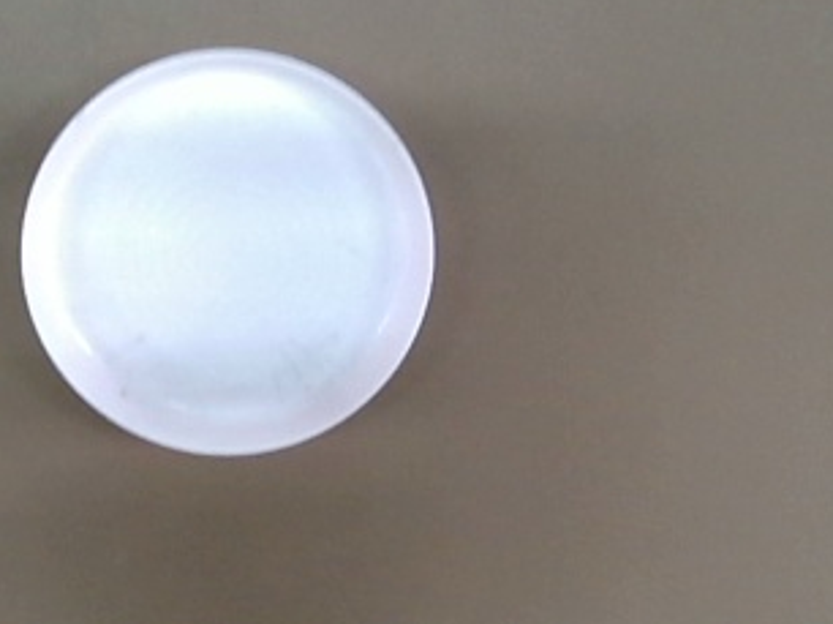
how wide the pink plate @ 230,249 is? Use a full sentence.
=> The breadth of the pink plate @ 230,249 is about 7.3in.
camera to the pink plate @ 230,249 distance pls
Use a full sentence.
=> The image puts the pink plate @ 230,249 at a depth of 19.3in.
